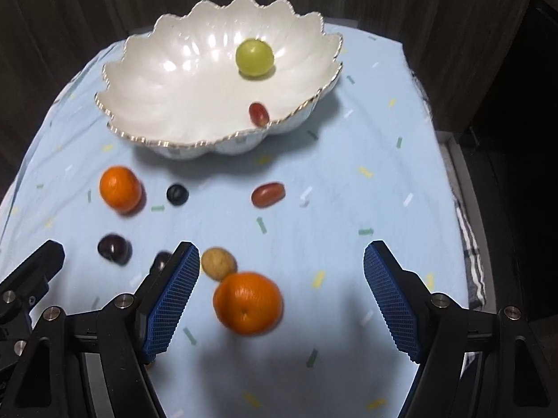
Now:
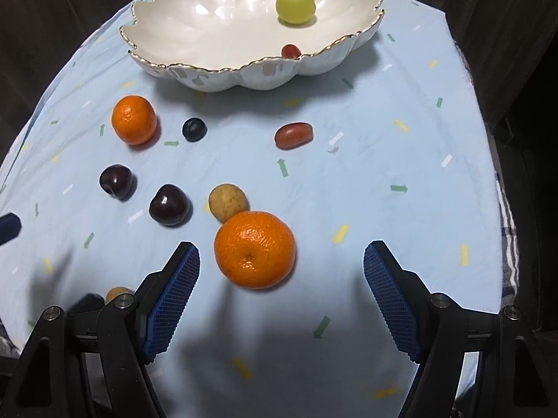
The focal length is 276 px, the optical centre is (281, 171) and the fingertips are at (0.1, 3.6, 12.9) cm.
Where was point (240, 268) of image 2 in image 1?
[238, 321]
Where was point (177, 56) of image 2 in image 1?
[151, 120]
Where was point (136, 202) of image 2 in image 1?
[134, 266]
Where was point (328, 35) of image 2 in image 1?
[290, 86]
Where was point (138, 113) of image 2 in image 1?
[124, 184]
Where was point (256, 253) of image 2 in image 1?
[250, 309]
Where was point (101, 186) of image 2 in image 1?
[100, 254]
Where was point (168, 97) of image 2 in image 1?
[148, 162]
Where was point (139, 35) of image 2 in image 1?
[113, 100]
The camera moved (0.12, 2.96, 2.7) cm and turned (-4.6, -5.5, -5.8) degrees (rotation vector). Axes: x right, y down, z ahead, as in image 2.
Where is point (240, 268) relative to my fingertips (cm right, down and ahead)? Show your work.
In image 1: (238, 321)
Lens distortion: too large to triangulate
Estimated depth ≈ 14.4 cm
Right of the camera ≈ -2.2 cm
Down from the camera ≈ 5.3 cm
Offset = (right, down, depth) - fingertips = (-2.2, 5.3, 14.4) - (0.1, 3.6, 12.9) = (-2.3, 1.7, 1.5) cm
Would closing now pinch that exact spot? no
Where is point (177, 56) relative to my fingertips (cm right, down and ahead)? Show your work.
In image 1: (151, 120)
Lens distortion: too large to triangulate
Estimated depth ≈ 27.4 cm
Right of the camera ≈ -11.6 cm
Down from the camera ≈ -12.9 cm
Offset = (right, down, depth) - fingertips = (-11.6, -12.9, 27.4) - (0.1, 3.6, 12.9) = (-11.7, -16.5, 14.5) cm
Would closing now pinch that exact spot? no
